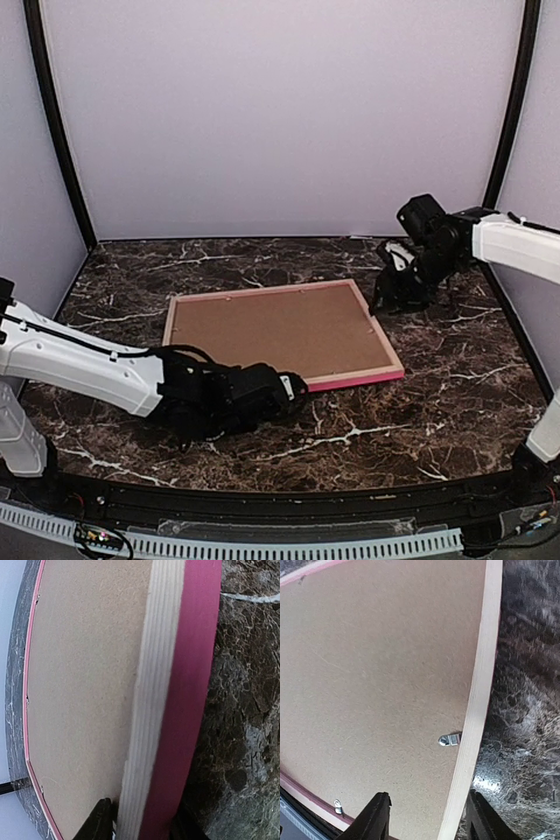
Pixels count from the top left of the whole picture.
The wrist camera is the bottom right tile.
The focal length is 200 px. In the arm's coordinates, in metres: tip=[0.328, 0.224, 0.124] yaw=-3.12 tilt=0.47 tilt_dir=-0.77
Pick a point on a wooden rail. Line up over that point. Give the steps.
Wooden rail: at (482, 676)
Spot straight below the gripper: (456, 755)
Error right in the image ≈ 0.018 m
Error up in the image ≈ 0.063 m
Image right, in the arm's axes = (cos(yaw), sin(yaw)) = (cos(-3.12), sin(-3.12)) = (-1.000, -0.022)
Image up, in the arm's axes = (-sin(yaw), cos(yaw)) = (0.022, -1.000)
Move = error right × image right + error up × image up = 0.018 × (-1.000, -0.022) + 0.063 × (0.022, -1.000) = (-0.017, -0.063) m
New position = tip + move = (0.328, 0.224) + (-0.017, -0.063) = (0.311, 0.161) m
Length of the move = √((-0.017)² + (-0.063)²) = 0.065 m
Already lined up (within 0.02 m)? 0.065 ≥ 0.02, so no
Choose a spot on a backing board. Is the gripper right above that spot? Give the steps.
Backing board: at (362, 676)
Spot straight below the gripper: (456, 755)
Error right in the image ≈ -0.096 m
Error up in the image ≈ 0.064 m
Image right, in the arm's axes = (cos(yaw), sin(yaw)) = (cos(-3.12), sin(-3.12)) = (-1.000, -0.022)
Image up, in the arm's axes = (-sin(yaw), cos(yaw)) = (0.022, -1.000)
Move = error right × image right + error up × image up = -0.096 × (-1.000, -0.022) + 0.064 × (0.022, -1.000) = (0.097, -0.062) m
New position = tip + move = (0.328, 0.224) + (0.097, -0.062) = (0.425, 0.162) m
Length of the move = √(0.097² + (-0.062)²) = 0.115 m
Lined up (within 0.02 m)? 0.115 ≥ 0.02, so no
